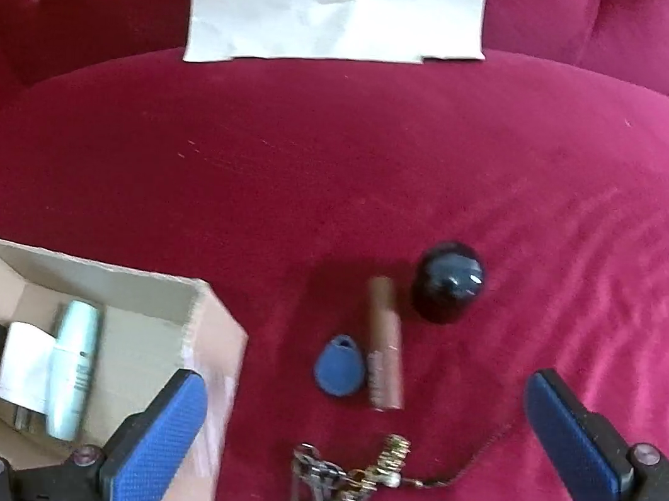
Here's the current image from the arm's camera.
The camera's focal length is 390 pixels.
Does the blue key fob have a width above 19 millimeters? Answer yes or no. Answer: Yes.
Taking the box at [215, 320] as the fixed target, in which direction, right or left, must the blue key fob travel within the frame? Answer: Left.
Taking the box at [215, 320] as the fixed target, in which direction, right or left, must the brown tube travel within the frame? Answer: Left.
